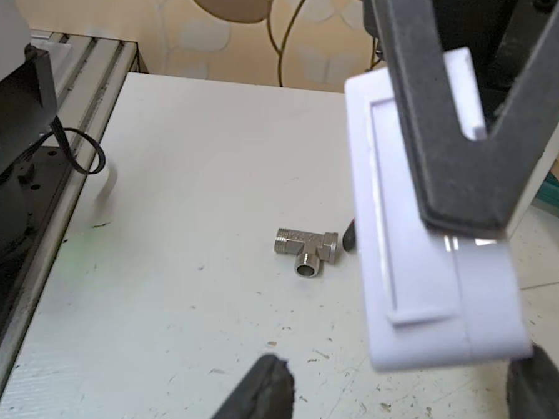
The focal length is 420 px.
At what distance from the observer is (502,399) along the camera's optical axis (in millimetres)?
318

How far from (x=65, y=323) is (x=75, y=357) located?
2.6cm

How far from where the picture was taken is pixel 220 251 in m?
0.395

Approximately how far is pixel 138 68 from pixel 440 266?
2.040 feet

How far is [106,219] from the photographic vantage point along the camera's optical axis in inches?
16.03

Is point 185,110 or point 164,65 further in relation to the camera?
point 164,65

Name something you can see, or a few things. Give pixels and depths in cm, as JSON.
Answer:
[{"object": "lilac clock", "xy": [426, 291], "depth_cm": 7.3}]

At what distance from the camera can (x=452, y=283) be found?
7.1 cm

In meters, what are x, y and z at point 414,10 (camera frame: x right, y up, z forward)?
(0.023, 0.033, 0.067)

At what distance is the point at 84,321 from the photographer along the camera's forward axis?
348 millimetres

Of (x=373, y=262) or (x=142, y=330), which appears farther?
(x=142, y=330)

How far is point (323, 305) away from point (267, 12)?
39.5 cm

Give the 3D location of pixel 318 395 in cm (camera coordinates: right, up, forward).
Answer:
(3.2, -11.9, 31.9)

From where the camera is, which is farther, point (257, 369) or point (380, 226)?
point (257, 369)

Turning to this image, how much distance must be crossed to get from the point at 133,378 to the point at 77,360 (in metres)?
0.038

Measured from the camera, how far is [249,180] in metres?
0.455

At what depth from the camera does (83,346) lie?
1.104 feet

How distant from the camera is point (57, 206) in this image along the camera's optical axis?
0.411m
